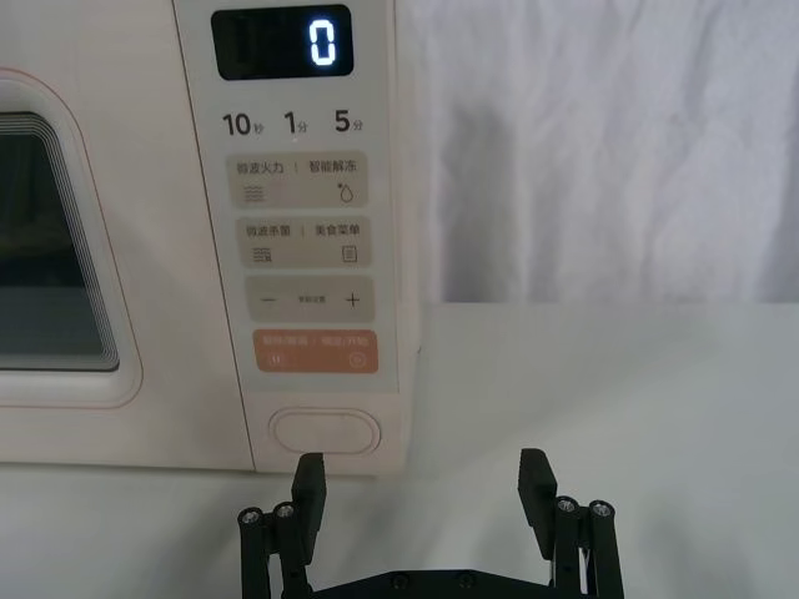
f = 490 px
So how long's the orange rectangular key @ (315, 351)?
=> 2.3 inches
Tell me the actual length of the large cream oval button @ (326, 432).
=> 2.2 inches
